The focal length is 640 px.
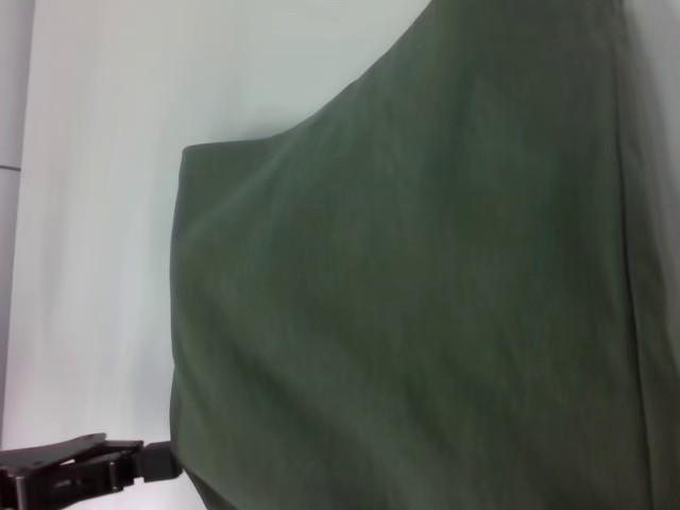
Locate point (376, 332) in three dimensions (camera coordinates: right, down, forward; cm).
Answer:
(1.3, 3.1, 26.9)

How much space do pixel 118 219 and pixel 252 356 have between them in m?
0.27

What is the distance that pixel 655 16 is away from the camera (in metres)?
0.22

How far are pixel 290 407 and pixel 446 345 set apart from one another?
3.10 inches

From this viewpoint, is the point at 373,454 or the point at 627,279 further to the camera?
the point at 373,454

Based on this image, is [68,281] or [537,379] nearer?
[537,379]

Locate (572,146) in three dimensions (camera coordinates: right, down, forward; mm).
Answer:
(78, -39, 225)

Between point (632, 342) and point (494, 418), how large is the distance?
57mm

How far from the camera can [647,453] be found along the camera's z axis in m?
0.20

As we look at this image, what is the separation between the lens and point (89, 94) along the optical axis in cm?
58.0

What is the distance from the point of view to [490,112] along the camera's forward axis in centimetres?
24.5

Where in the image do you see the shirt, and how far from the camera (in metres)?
(425, 287), 0.258 metres

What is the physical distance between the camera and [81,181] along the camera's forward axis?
0.58 meters

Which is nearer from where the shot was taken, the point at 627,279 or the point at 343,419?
the point at 627,279

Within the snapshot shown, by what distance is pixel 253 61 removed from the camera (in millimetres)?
395

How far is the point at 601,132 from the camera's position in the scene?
8.65 inches

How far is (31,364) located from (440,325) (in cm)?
52.6

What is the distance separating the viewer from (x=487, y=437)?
0.23m
